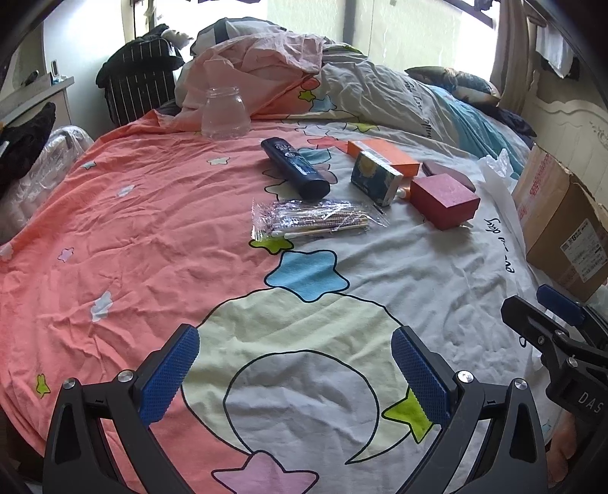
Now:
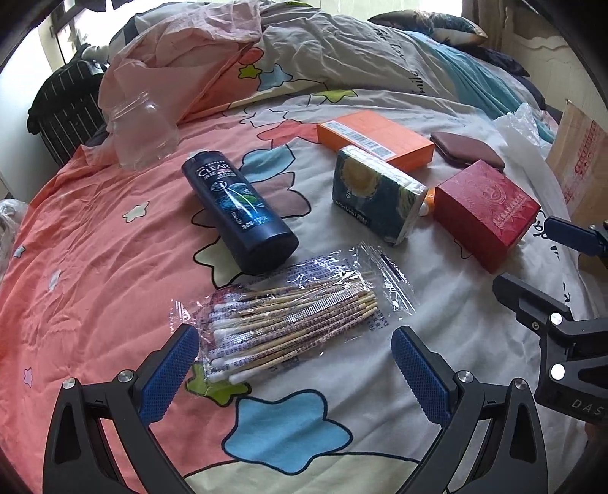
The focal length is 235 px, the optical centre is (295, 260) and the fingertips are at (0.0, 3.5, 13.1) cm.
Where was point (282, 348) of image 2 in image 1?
[315, 227]
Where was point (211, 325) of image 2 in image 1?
[276, 213]
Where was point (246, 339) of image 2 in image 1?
[295, 222]
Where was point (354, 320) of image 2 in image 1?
[355, 225]
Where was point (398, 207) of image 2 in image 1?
[385, 181]
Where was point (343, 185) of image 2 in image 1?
[358, 170]
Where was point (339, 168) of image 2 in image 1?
[357, 161]
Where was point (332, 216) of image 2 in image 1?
[349, 187]
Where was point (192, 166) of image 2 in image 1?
[269, 142]
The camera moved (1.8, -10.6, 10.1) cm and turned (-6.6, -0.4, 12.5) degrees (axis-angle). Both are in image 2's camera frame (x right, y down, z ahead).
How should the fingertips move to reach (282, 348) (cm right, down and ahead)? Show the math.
In image 1: (315, 227)
Lens distortion: small
Corrected for the turn = (315, 227) rotated by (6.6, 0.4, -12.5) degrees = (306, 195)
Parallax in y = 195 - 348 = -153 px
Pixels from centre = 195 - 260 = -65 px
Depth = (focal length * move down - pixels from centre * move ahead) / parallax = (235 * (-10.6) - (-65) * 10.1) / (-153) = (-2491 - (-656.5)) / (-153) = -1834.5 / (-153) = 12.0 cm
Right of the camera ~ -0.7 cm
Down from the camera ~ 4.8 cm
From the fingertips = (right, down, depth) - fingertips = (-0.7, 4.8, 12.0) - (0.0, 3.5, 13.1) = (-0.7, 1.3, -1.1) cm
Between the fingers? yes
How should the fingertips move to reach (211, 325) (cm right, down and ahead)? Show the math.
In image 1: (276, 213)
Lens distortion: small
Corrected for the turn = (276, 213) rotated by (6.6, 0.4, -12.5) degrees = (264, 190)
Parallax in y = 190 - 325 = -135 px
Pixels from centre = 190 - 260 = -70 px
Depth = (focal length * move down - pixels from centre * move ahead) / parallax = (235 * (-10.6) - (-70) * 10.1) / (-135) = (-2491 - (-707)) / (-135) = -1784 / (-135) = 13.2 cm
Right of the camera ~ -5.1 cm
Down from the camera ~ 3.9 cm
From the fingertips = (right, down, depth) - fingertips = (-5.1, 3.9, 13.2) - (0.0, 3.5, 13.1) = (-5.1, 0.4, 0.1) cm
Between the fingers? no
